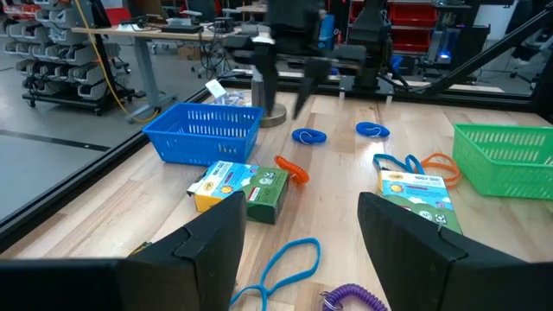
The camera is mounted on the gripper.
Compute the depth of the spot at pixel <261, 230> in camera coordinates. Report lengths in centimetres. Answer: Approximately 30.6 centimetres.
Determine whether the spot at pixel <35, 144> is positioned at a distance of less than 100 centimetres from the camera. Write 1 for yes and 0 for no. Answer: 0
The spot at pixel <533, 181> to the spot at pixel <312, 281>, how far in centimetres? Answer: Approximately 29.5 centimetres.
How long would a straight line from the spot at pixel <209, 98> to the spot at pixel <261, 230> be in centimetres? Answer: Approximately 42.3 centimetres.
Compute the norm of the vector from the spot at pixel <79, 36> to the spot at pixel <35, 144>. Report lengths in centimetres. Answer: Approximately 93.9 centimetres.
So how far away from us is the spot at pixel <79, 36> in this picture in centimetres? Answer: Approximately 228.2 centimetres.
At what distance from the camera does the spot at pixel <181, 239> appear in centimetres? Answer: Approximately 6.8 centimetres.
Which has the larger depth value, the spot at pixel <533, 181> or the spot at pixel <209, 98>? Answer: The spot at pixel <209, 98>.
